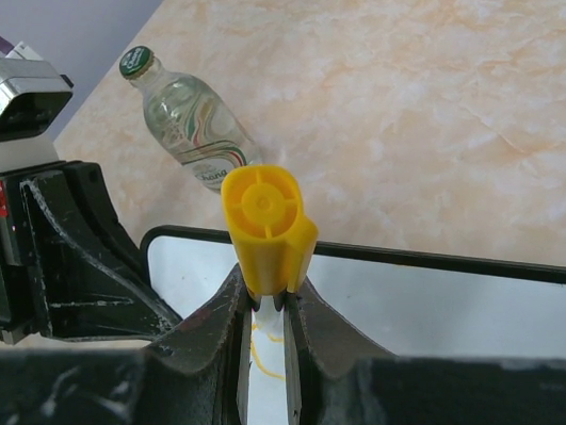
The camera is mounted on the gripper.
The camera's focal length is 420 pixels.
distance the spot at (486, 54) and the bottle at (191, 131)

Estimated: 27.9 cm.

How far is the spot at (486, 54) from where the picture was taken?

The spot at (486, 54) sits about 38.5 cm away.

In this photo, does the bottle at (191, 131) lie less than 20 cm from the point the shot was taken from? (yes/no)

no

